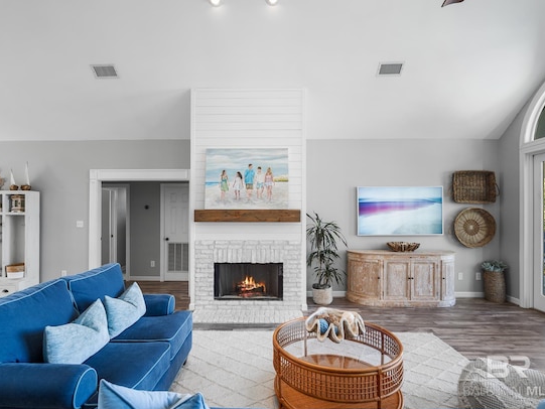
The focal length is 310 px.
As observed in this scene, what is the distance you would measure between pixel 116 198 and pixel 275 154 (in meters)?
3.98

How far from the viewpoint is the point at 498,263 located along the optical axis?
15.7ft

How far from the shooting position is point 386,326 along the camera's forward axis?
3.66m

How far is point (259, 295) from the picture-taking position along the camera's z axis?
4.28 m

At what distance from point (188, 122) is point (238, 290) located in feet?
8.64

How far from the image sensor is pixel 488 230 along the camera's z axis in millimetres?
4904

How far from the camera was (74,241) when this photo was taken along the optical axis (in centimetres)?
490

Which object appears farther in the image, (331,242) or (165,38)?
(331,242)

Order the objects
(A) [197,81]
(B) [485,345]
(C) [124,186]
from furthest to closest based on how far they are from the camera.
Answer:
(C) [124,186]
(A) [197,81]
(B) [485,345]

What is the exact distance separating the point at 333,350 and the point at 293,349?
42 cm

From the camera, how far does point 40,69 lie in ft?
12.7

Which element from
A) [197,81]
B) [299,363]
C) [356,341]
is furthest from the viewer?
[197,81]

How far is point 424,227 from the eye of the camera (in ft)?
16.3

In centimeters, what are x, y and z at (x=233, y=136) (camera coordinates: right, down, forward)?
(-53, -92, 414)

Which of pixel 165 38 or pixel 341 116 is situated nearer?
pixel 165 38

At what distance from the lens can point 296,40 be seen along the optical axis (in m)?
3.61

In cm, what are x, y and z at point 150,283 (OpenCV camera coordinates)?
(-235, 152, 585)

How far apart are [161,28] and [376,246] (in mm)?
4249

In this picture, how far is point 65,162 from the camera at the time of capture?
494cm

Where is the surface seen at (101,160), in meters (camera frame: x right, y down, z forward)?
(-2.80, -0.72, 4.95)

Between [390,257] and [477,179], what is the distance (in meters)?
1.99

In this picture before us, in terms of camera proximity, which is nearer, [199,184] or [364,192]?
[199,184]

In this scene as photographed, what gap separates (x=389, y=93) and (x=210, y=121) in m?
2.50
